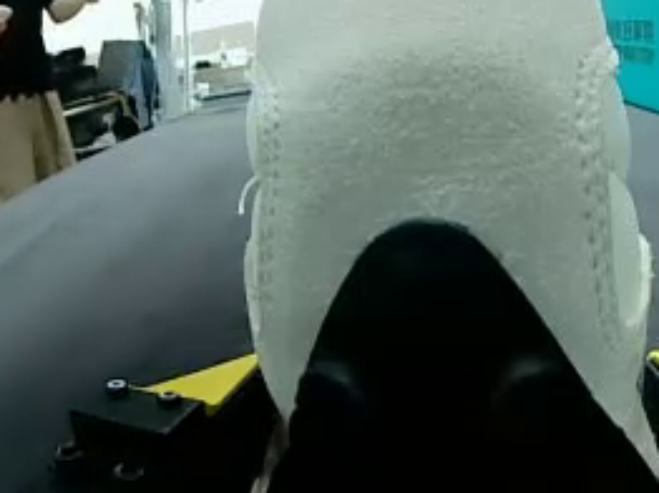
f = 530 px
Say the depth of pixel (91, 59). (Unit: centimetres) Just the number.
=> 479.9
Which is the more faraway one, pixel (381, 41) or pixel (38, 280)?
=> pixel (38, 280)
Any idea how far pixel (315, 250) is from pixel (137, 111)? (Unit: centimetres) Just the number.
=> 262.8
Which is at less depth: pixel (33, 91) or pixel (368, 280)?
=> pixel (368, 280)
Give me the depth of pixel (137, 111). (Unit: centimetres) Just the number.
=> 243.9
